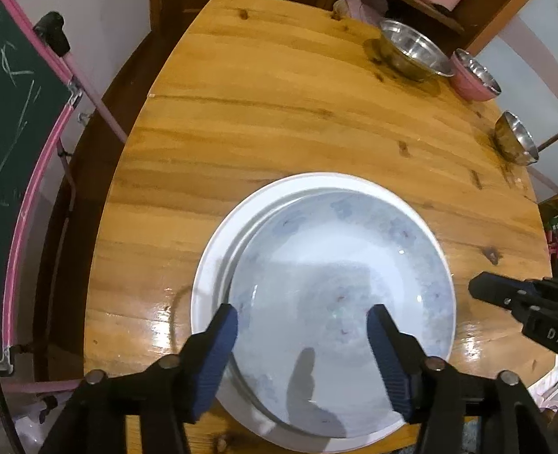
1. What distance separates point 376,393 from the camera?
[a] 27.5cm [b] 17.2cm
[b]
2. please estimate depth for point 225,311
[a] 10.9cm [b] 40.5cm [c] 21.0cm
[a]
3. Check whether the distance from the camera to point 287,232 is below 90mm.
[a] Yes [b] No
[b]
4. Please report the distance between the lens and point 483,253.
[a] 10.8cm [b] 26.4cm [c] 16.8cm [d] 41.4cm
[b]
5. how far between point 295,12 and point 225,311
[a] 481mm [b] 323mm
[a]
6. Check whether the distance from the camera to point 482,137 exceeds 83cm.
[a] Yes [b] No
[b]
